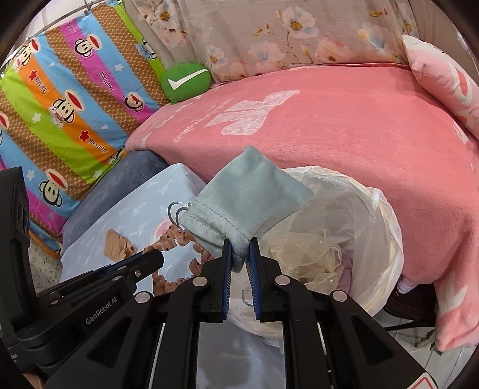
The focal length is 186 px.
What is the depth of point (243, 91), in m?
0.667
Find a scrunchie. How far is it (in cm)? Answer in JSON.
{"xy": [168, 242], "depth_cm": 15.7}
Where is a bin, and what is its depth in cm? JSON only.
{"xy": [373, 209], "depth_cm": 19.7}
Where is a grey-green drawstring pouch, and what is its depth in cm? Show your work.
Position in the image: (248, 197)
Endpoints: (202, 246), (280, 169)
Span in pixels = sqrt((280 - 202)^2 + (246 - 169)^2) = 110 px
Actual span ≈ 8.8 cm
Distance from the camera = focal length * actual span / span in pixels = 186 * 8.8 / 110 = 14.9 cm
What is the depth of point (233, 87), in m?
0.814
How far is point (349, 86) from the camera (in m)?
0.382
